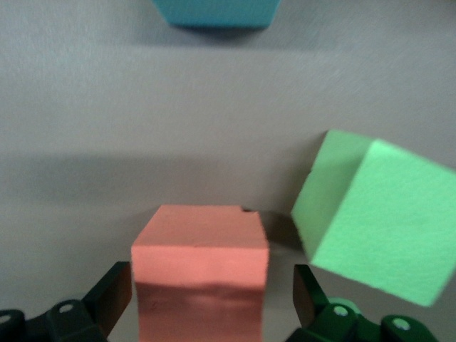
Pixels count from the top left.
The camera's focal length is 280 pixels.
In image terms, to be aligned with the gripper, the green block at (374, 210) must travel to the left.
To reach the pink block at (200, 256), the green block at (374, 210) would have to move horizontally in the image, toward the left.
